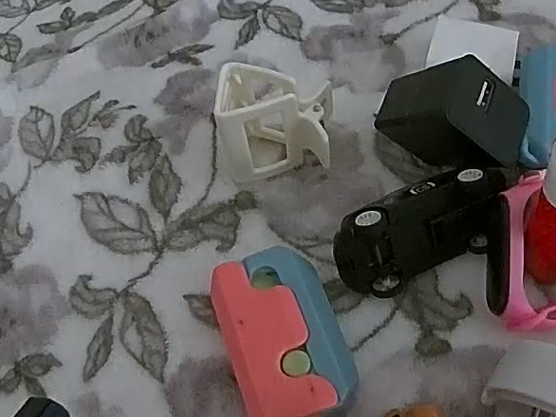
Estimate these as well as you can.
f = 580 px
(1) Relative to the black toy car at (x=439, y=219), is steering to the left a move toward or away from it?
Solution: Away from
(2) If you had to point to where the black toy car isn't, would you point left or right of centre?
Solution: Left
